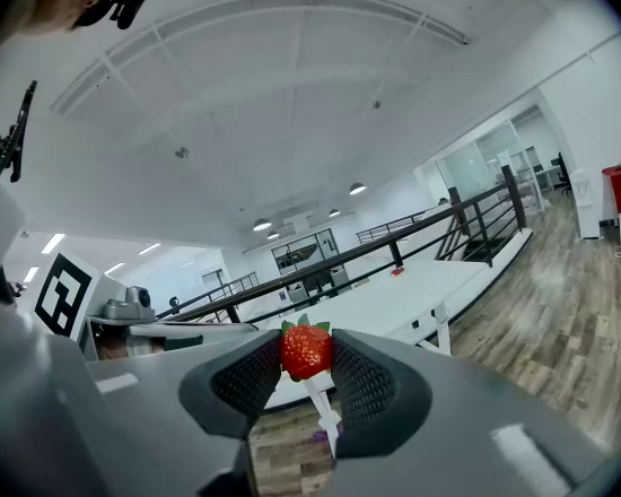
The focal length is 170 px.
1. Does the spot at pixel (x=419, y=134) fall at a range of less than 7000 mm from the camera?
Yep.
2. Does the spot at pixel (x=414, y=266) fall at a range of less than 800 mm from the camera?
Nope.
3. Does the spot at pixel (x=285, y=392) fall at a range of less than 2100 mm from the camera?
Yep.
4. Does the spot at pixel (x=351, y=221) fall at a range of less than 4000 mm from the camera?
Nope.
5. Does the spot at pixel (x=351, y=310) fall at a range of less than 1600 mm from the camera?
Yep.
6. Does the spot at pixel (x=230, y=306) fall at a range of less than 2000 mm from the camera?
Yep.
